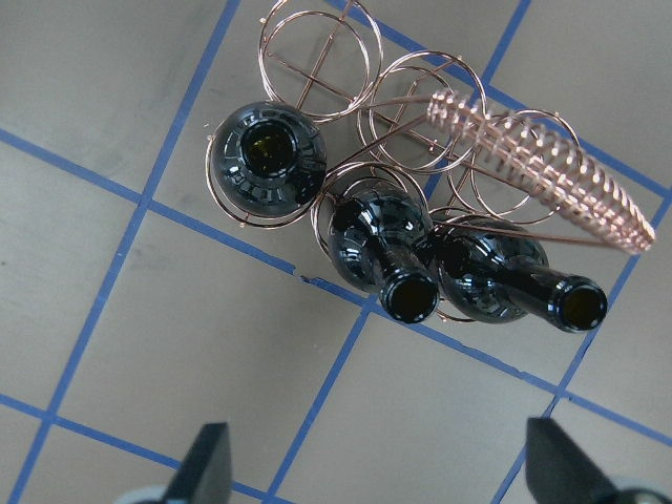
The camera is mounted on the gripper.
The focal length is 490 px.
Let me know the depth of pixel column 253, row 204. about 11.6 inches
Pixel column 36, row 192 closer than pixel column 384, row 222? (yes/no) no
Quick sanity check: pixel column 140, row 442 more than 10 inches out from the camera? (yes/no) yes
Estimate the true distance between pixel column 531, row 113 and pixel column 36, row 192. about 18.5 inches
